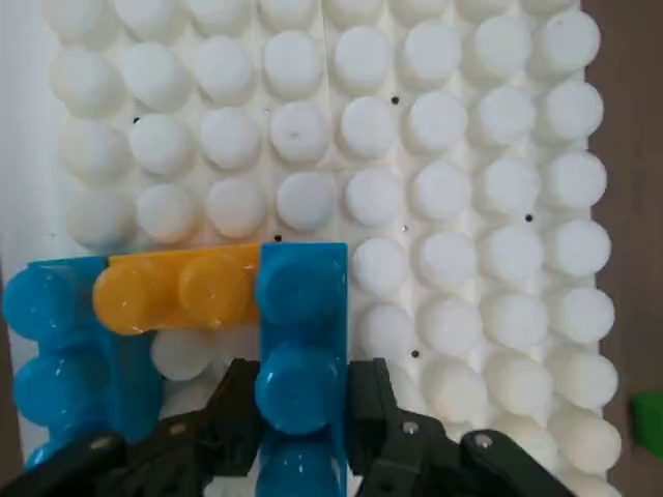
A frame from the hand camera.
Prompt: What is the depth value of the orange-yellow brick at (178, 289)? No need to be exact. Write numbers in words.
Response: one hundred forty-one millimetres

Prompt: Distance from camera: which is greater, the spot at pixel (574, 372) or the spot at pixel (242, 310)?
Response: the spot at pixel (574, 372)

Prompt: How distant is the spot at pixel (267, 148) from the orange-yellow brick at (178, 289)? No need to be exact. Write numbers in words.
Response: eighty millimetres

Prompt: please estimate depth for the spot at pixel (146, 353)
No need to be exact. Write numbers in words.
Response: one hundred seventy-eight millimetres

Prompt: How far apart are the spot at pixel (141, 385) and the spot at pixel (290, 238) in real space, point to point? No need to be exact. Write numbers in words.
Response: ninety-two millimetres

Prompt: What is the distance between the camera and the spot at pixel (267, 148)? No need to be exact. Write numbers in words.
Response: one hundred eighty-six millimetres

Prompt: Calculate the distance from the spot at pixel (242, 310) to the spot at pixel (574, 372). No need to be exact. Write numbers in words.
Response: one hundred fifty-seven millimetres

Prompt: How much is the distance from the spot at pixel (146, 353) to the spot at pixel (63, 87)? No need to be exact. Write numbers in words.
Response: one hundred twenty-four millimetres

